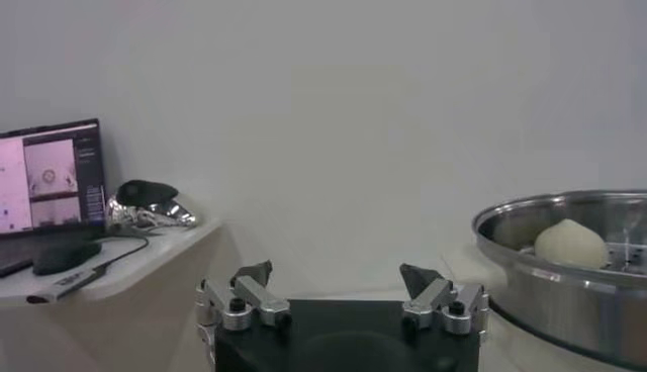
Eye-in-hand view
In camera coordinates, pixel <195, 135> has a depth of 0.75 metres.
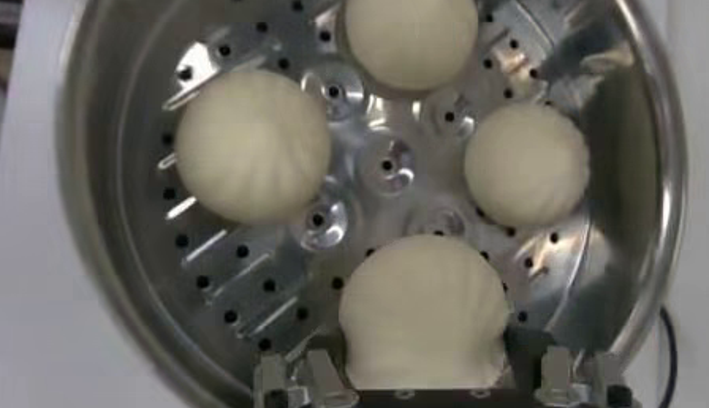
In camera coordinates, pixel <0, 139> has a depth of 0.41 metres.
